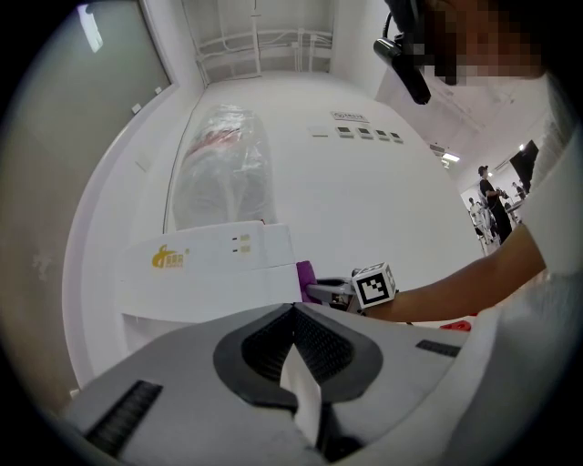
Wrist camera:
Depth order question: does the spot at pixel (196,232) come after the spot at pixel (365,263) going away from the camera?
Options: Yes | No
Answer:
No
Depth order question: does the spot at pixel (302,239) come after the spot at pixel (271,359) going away from the camera?
Options: No | Yes
Answer:
Yes
Say the depth of the spot at pixel (308,124).
Options: 26.3 in | 15.9 in
Answer:
26.3 in
The spot at pixel (196,232) from the spot at pixel (308,124), distance?
Options: 18.6 in | 33.4 in
Answer:
33.4 in
What distance is the spot at pixel (277,116) from the camera at?
Options: 52.9 in | 27.5 in | 195.6 in | 101.7 in
Answer:
27.5 in
